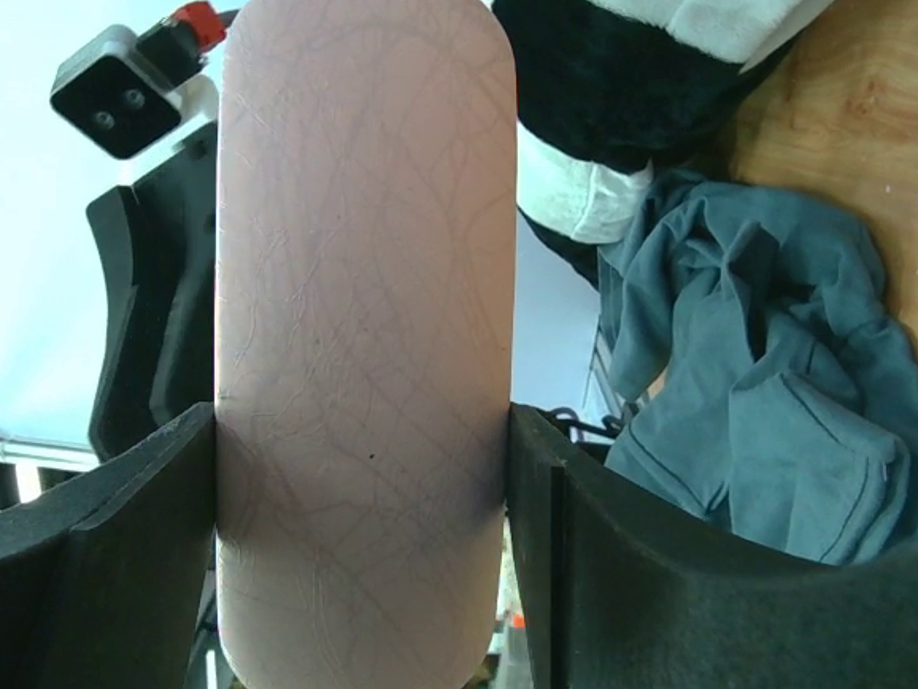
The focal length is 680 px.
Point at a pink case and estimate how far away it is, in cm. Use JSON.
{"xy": [367, 100], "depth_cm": 12.1}
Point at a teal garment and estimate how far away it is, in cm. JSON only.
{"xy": [793, 442], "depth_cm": 29.0}
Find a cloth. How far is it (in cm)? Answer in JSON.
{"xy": [648, 34], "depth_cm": 35.6}
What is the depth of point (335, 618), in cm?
12.6
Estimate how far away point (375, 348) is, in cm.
12.4
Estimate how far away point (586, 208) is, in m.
0.559
